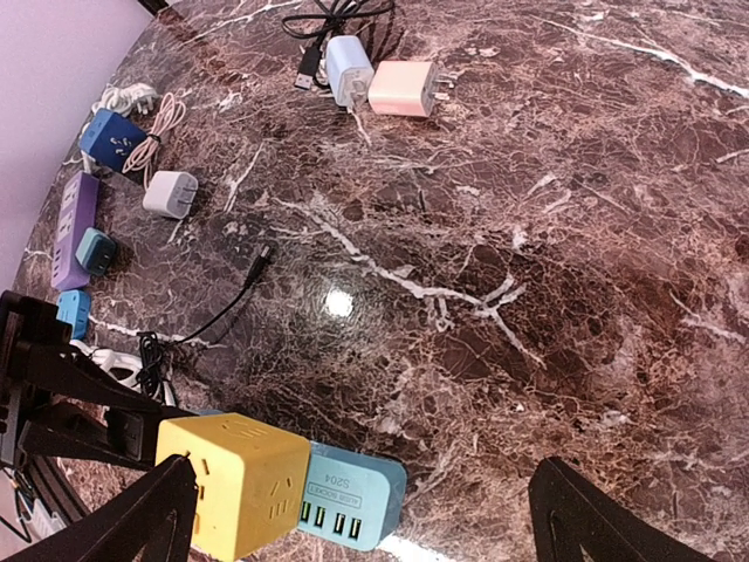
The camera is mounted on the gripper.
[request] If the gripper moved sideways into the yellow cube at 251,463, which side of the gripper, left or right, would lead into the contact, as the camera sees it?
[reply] left
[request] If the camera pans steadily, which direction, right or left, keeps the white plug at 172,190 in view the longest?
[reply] left
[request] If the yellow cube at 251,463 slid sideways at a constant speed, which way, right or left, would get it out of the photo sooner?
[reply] left
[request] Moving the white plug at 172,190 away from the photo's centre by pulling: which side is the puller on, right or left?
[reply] left
